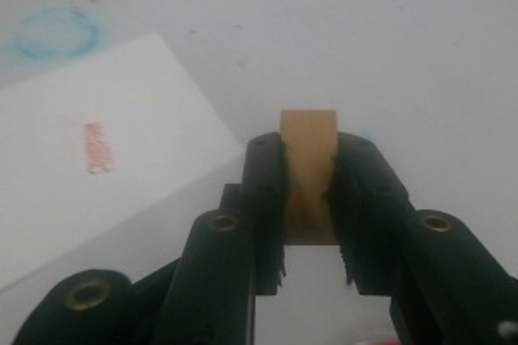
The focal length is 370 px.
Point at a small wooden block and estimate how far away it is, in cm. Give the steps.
Pixel: (309, 162)
Edges: (309, 110), (309, 244)
Size in pixels = 244 - 110 = 134 px
Actual size ≈ 3.7 cm
Distance = focal length * actual size / size in pixels = 370 * 3.7 / 134 = 10.2 cm
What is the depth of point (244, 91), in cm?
24.0
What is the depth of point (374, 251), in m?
0.078
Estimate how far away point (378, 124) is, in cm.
24.5
